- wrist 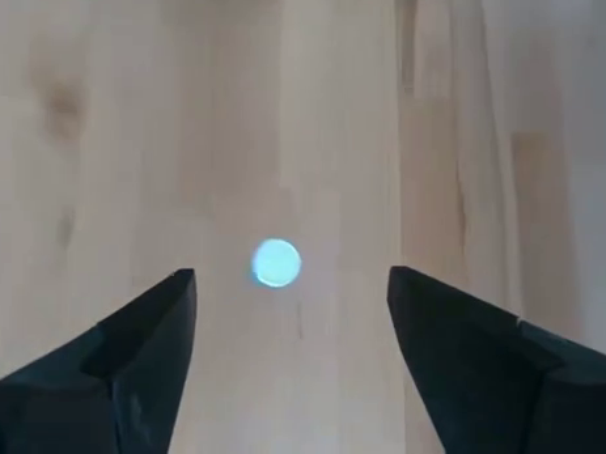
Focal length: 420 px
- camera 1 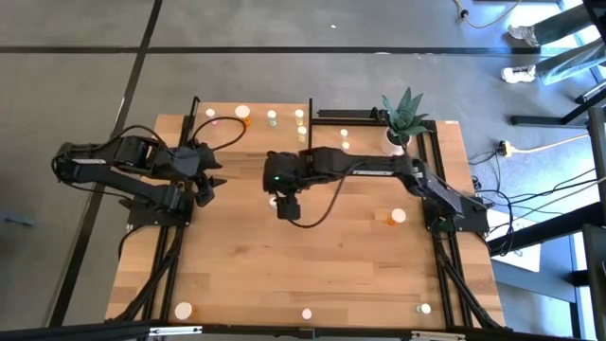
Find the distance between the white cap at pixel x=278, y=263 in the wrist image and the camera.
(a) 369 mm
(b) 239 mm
b
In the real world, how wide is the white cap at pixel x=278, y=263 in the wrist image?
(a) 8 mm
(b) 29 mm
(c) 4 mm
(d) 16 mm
b
